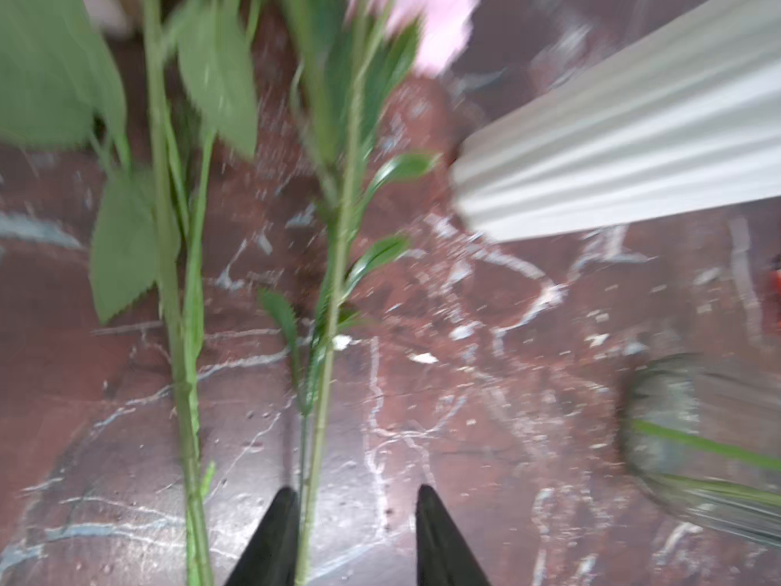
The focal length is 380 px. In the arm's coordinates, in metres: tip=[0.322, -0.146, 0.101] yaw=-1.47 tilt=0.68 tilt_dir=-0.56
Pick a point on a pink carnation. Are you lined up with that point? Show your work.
Pink carnation: at (437, 0)
Where the gripper would land, going straight down: (270, 414)
Gap right in the picture ≈ 0.049 m
Gap up in the picture ≈ 0.153 m
Picture right, in the arm's axes = (cos(yaw), sin(yaw)) = (cos(-1.47), sin(-1.47)) = (0.101, -0.995)
Picture up, in the arm's axes = (-sin(yaw), cos(yaw)) = (0.995, 0.101)
Move = gap right · picture right + gap up · picture up = 0.049 · (0.101, -0.995) + 0.153 · (0.995, 0.101) = (0.157, -0.033) m
Target = tip + move = (0.322, -0.146) + (0.157, -0.033) = (0.479, -0.179) m
Length of the move = √(0.157² + (-0.033)²) = 0.160 m
Lined up (within 0.02 m)? 0.160 ≥ 0.02, so no
